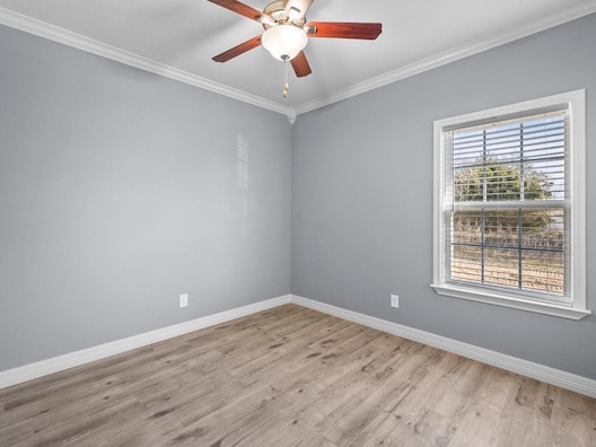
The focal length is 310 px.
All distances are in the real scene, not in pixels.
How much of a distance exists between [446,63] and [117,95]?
2.89 m

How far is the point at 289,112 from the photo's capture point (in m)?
4.03

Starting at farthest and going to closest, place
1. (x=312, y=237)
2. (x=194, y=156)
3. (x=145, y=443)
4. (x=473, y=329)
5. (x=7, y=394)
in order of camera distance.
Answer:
1. (x=312, y=237)
2. (x=194, y=156)
3. (x=473, y=329)
4. (x=7, y=394)
5. (x=145, y=443)

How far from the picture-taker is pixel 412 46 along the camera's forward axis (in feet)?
8.49

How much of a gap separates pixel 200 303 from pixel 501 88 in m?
3.32

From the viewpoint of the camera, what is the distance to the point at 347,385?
7.35ft

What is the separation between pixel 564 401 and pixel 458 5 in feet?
8.83

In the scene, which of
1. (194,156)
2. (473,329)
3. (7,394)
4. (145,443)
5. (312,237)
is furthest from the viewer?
(312,237)

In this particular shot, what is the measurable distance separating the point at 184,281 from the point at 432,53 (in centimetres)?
312

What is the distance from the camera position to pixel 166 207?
2.95 metres

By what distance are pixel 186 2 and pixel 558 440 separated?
3.40 meters

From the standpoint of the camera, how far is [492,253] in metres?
2.61

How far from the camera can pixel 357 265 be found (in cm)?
345

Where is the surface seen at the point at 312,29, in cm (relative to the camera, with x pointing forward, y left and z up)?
(186, -8, 117)

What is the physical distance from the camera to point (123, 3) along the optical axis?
6.68 ft

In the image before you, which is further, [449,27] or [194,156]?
[194,156]

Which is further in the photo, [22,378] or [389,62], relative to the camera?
[389,62]

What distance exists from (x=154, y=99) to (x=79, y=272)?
1.65 metres

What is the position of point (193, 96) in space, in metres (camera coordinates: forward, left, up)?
(3.14, 1.08, 1.31)

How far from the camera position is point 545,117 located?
233 centimetres

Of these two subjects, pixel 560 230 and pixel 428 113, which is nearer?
pixel 560 230

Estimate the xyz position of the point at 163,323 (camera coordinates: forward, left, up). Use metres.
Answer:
(2.96, 1.30, -0.95)

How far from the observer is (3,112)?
2.11 metres
